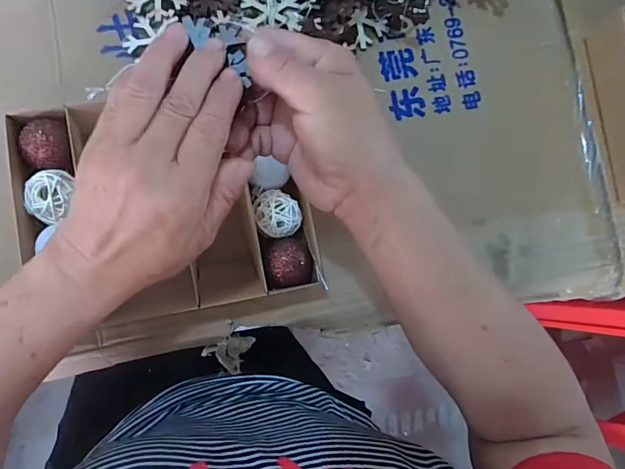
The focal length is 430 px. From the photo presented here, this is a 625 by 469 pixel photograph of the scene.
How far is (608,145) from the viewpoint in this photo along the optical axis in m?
0.416

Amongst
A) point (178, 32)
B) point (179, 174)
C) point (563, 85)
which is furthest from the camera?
point (563, 85)

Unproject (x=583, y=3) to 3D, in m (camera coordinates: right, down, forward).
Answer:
(0.253, -0.216, 0.441)

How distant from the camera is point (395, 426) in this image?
1090mm

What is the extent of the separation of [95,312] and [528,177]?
0.387 m

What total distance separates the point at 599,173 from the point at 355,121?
0.306 metres

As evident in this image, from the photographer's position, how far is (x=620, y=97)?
40.3 cm

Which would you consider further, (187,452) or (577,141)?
(577,141)

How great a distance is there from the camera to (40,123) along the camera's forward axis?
0.982 ft

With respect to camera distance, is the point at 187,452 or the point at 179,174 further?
the point at 187,452

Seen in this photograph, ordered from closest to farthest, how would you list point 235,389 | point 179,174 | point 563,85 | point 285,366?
point 179,174
point 235,389
point 563,85
point 285,366

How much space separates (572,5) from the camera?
44.7cm

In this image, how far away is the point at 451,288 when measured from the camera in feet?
0.874

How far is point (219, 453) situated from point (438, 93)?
0.350 m

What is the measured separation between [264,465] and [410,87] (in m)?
0.335

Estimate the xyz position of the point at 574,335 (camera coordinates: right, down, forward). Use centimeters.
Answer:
(68.0, 27.0, 117.8)

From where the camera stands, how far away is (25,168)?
29.3 centimetres

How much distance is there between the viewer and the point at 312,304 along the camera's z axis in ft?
1.177

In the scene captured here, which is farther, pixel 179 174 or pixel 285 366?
pixel 285 366

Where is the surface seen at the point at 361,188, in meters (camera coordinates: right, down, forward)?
(0.025, -0.025, 0.238)

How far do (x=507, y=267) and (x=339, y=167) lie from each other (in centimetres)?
23.4

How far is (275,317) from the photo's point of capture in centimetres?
34.7

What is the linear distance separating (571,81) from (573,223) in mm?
133
